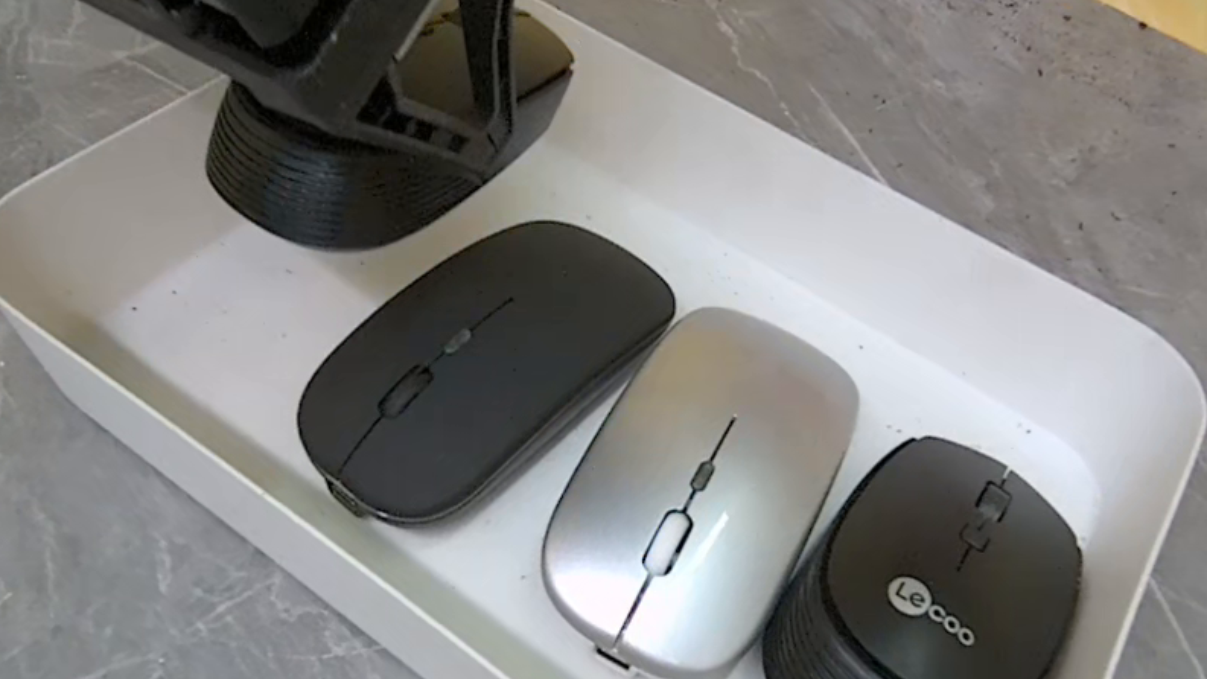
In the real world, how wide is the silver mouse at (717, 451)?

About 5.7 centimetres.

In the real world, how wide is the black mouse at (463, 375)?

About 5.8 centimetres.

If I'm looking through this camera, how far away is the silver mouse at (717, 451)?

25.8 centimetres from the camera.

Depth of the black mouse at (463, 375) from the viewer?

Around 26.9 centimetres.

